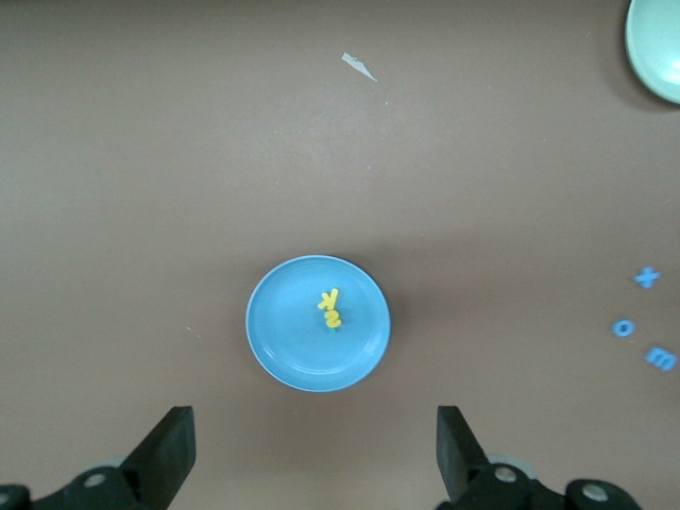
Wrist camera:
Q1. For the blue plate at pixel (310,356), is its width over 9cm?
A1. Yes

